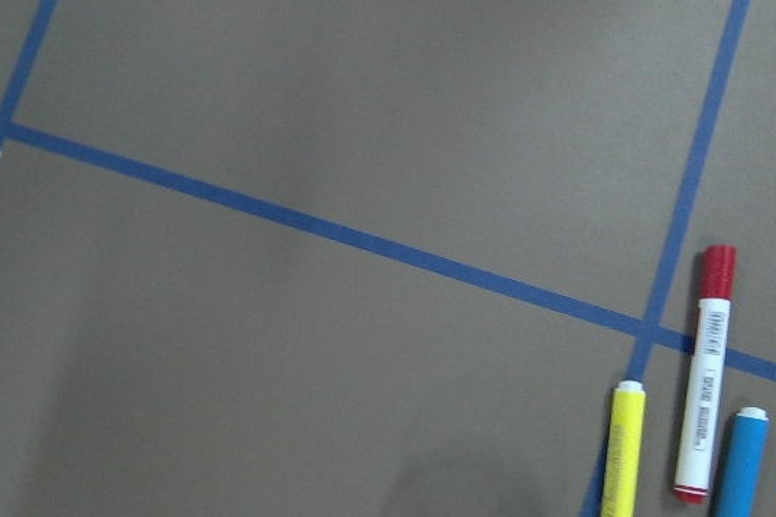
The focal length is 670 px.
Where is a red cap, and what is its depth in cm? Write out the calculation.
Pixel: (720, 256)
Endpoints: (715, 298), (721, 245)
Span in the image = sqrt((721 - 715)^2 + (298 - 245)^2) = 53 px
True span ≈ 3.0 cm
Distance = focal length * true span / span in the image = 670 * 3.0 / 53 = 37.9 cm
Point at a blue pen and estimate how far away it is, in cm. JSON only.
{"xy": [749, 433], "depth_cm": 36.6}
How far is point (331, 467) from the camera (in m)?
0.380
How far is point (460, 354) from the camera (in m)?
0.383
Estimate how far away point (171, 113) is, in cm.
39.8
